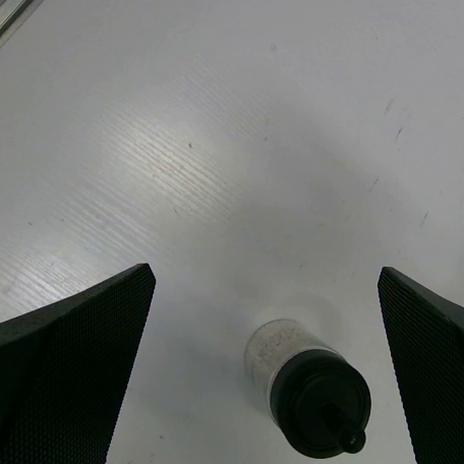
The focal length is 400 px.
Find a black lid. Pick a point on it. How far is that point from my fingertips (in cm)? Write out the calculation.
Where the fingertips would meet: pixel (263, 272), depth: about 14.9 cm
Black lid: pixel (320, 398), depth: about 24.1 cm
Ahead = object depth - fingertip depth = 24.1 - 14.9 = 9.2 cm
Right of the fingertips: about 3.1 cm
Down from the fingertips: about 8.7 cm
Straight-line distance = sqrt(ahead^2 + right^2 + down^2) = sqrt(9.2^2 + 3.1^2 + 8.7^2) = 13.0 cm
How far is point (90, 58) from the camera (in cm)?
30.8
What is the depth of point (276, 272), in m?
0.35
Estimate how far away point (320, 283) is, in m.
0.36
